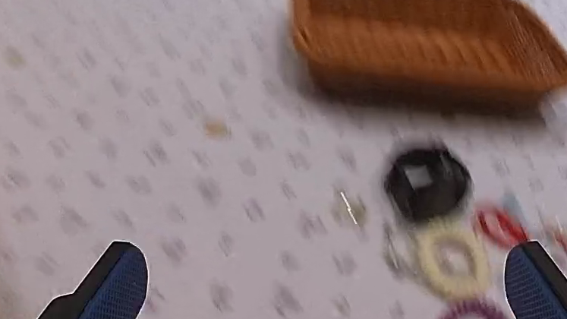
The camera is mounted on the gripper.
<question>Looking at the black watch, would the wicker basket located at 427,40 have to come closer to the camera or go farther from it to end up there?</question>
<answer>closer</answer>
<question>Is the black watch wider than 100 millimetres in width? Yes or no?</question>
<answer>No</answer>
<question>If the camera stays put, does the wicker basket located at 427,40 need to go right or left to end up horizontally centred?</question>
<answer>left</answer>
